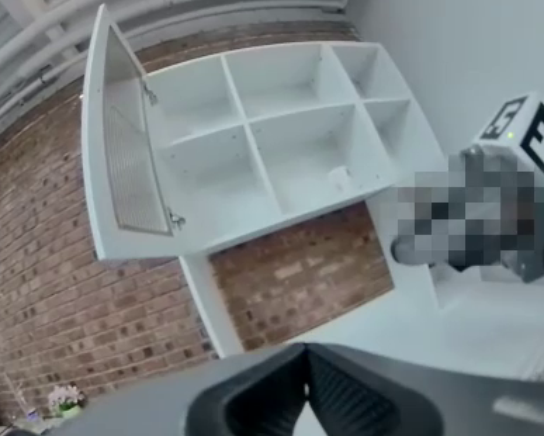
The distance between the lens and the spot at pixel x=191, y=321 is 83.5 centimetres.
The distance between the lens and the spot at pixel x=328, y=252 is 92.4 centimetres.
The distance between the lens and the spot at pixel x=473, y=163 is 15.1 centimetres.
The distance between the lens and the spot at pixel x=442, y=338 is 49.0 centimetres.
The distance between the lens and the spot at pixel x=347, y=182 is 67.0 centimetres.
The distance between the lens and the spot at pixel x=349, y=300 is 89.2 centimetres.
